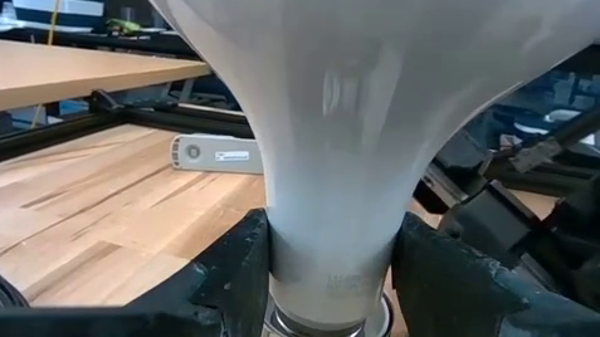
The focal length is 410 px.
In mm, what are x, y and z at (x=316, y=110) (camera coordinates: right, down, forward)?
(3, -11, 74)

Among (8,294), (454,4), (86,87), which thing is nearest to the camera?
(454,4)

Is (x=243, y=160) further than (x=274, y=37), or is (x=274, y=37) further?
(x=243, y=160)

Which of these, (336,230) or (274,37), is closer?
(274,37)

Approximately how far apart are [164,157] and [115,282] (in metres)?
0.23

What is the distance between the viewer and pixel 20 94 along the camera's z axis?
19.93 inches

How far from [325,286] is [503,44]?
6.3 centimetres

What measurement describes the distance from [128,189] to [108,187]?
0.69 inches

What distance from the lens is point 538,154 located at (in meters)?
0.17

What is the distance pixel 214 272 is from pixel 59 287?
0.19m

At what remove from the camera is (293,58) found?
0.223 ft

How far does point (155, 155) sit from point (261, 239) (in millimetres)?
385

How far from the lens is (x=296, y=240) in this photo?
94 mm

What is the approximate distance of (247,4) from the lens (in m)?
0.06

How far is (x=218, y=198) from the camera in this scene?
0.35 m

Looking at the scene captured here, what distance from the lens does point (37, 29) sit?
1.46 m

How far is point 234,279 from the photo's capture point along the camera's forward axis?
6.8 cm

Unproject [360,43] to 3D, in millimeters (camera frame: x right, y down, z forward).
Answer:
(9, -20, 64)

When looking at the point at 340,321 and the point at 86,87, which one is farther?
the point at 86,87

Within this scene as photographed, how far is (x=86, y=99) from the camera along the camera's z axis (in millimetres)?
610

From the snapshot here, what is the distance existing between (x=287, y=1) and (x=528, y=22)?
0.121 feet

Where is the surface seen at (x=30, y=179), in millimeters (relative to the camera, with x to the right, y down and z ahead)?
(-237, 9, 347)

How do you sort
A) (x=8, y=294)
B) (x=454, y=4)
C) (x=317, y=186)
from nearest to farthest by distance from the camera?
(x=454, y=4), (x=317, y=186), (x=8, y=294)
